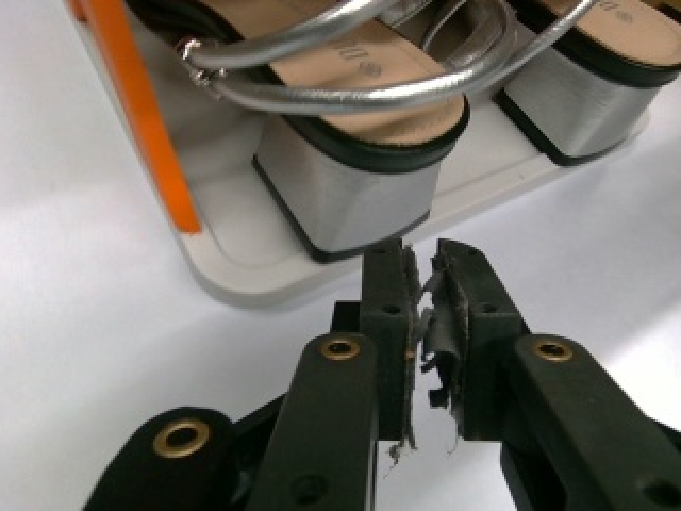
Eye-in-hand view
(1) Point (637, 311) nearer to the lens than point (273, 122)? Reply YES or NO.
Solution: NO.
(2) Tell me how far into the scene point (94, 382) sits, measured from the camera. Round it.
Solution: About 6 in.
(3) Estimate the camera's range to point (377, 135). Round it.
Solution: About 5 in.
